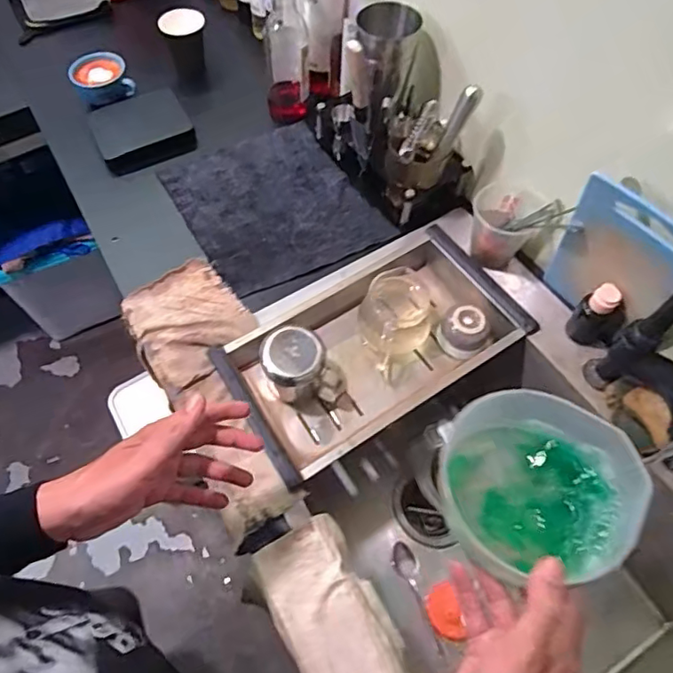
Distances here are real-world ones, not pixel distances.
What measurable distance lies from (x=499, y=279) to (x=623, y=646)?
0.480 meters

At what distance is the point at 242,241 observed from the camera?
31.38 inches

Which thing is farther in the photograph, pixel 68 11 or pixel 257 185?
pixel 68 11

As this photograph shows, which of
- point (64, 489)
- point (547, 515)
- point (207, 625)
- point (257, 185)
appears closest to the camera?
point (64, 489)

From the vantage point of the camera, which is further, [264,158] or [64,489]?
[264,158]

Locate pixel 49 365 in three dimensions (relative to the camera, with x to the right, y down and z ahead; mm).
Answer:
(-922, 83, 1692)

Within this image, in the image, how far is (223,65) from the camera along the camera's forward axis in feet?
3.541

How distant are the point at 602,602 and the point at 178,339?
25.88 inches

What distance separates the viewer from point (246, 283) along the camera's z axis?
2.502 ft

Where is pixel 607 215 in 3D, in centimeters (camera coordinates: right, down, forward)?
(27.8, -13.0, 57.8)

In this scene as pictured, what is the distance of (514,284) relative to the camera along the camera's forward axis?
767 mm

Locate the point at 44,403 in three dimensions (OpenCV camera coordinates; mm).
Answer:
(-902, 197, 1642)

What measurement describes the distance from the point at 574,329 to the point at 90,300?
1.527 metres

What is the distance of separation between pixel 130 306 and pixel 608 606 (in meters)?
0.748

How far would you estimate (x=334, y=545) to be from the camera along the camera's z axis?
612mm

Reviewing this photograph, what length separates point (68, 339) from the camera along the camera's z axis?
171.7cm

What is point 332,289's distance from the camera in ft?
2.511

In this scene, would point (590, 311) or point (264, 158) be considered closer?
point (590, 311)

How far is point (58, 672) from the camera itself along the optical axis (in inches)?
13.46

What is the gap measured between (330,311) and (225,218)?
8.72 inches

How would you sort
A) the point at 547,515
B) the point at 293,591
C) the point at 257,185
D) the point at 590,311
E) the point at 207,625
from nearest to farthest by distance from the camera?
the point at 547,515, the point at 293,591, the point at 590,311, the point at 257,185, the point at 207,625

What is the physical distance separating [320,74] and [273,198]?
0.936 feet

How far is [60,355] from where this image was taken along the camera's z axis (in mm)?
1703
